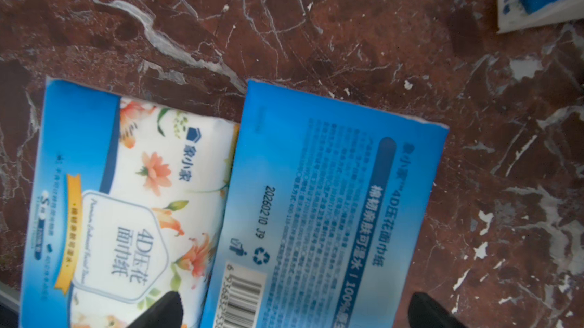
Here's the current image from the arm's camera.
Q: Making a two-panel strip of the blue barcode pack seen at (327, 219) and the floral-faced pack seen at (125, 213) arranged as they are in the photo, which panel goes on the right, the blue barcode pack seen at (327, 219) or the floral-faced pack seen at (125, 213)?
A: the blue barcode pack
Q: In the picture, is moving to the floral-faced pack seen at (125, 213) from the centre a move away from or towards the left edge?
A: towards
